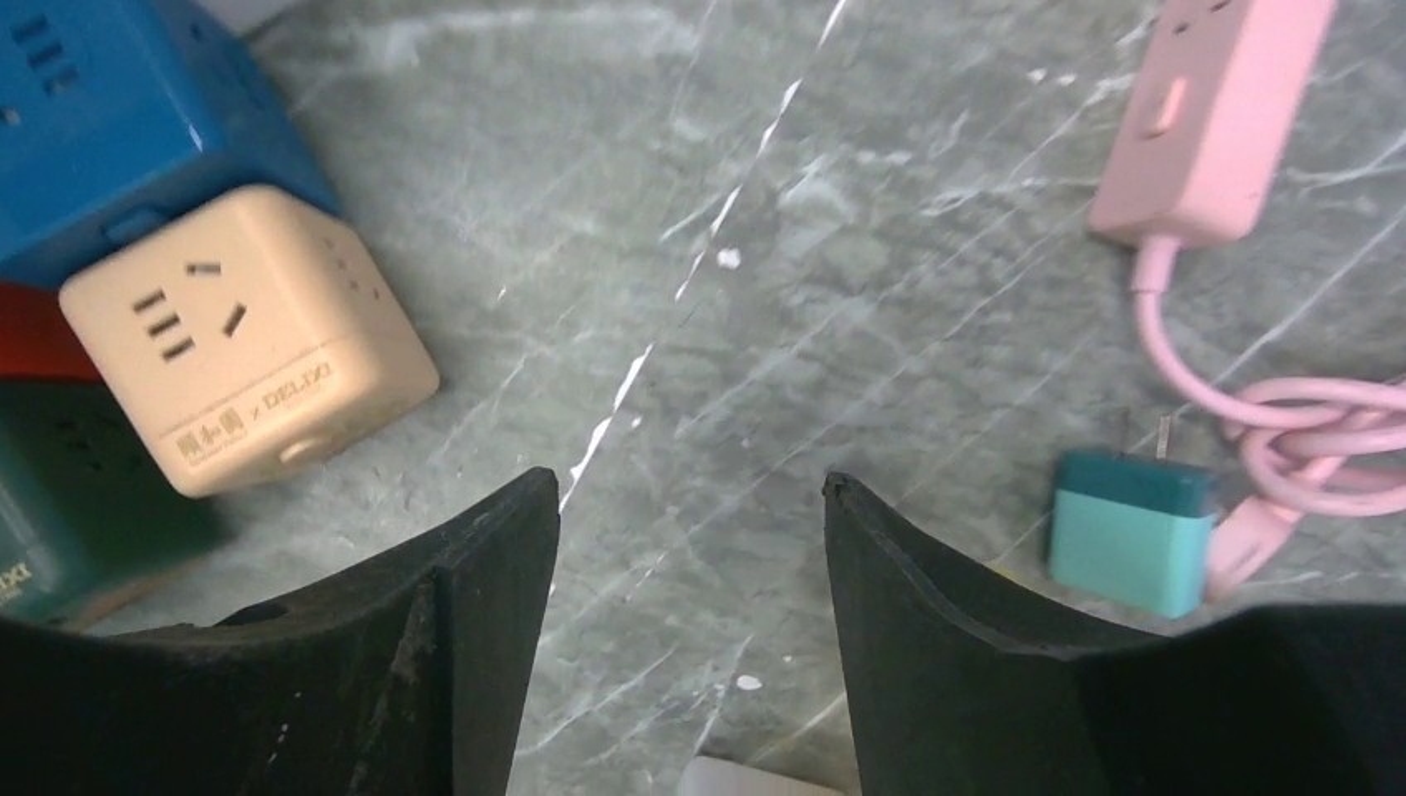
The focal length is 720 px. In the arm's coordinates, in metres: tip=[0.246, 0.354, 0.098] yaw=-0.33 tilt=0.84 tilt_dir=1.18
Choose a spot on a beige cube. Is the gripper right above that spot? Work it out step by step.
Beige cube: at (247, 340)
Spot straight below the gripper: (682, 441)
Offset right in the picture ~ -0.101 m
Offset up in the picture ~ 0.031 m
Picture right, in the arm's axes = (cos(yaw), sin(yaw)) = (cos(-0.33), sin(-0.33)) = (0.946, -0.324)
Picture up, in the arm's axes = (-sin(yaw), cos(yaw)) = (0.324, 0.946)
Move = offset right * picture right + offset up * picture up = -0.101 * (0.946, -0.324) + 0.031 * (0.324, 0.946) = (-0.086, 0.062) m
New position = tip + move = (0.246, 0.354) + (-0.086, 0.062) = (0.160, 0.416) m
Distance to move = sqrt((-0.086)**2 + 0.062**2) = 0.106 m
Lined up (within 0.02 m)? 0.106 >= 0.02, so no
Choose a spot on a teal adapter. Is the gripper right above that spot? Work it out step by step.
Teal adapter: at (1133, 531)
Spot straight below the gripper: (682, 441)
Offset right in the picture ~ 0.139 m
Offset up in the picture ~ -0.025 m
Picture right, in the arm's axes = (cos(yaw), sin(yaw)) = (cos(-0.33), sin(-0.33)) = (0.946, -0.324)
Picture up, in the arm's axes = (-sin(yaw), cos(yaw)) = (0.324, 0.946)
Move = offset right * picture right + offset up * picture up = 0.139 * (0.946, -0.324) + (-0.025) * (0.324, 0.946) = (0.123, -0.069) m
New position = tip + move = (0.246, 0.354) + (0.123, -0.069) = (0.369, 0.285) m
Distance to move = sqrt(0.123**2 + (-0.069)**2) = 0.141 m
Lined up (within 0.02 m)? 0.141 >= 0.02, so no
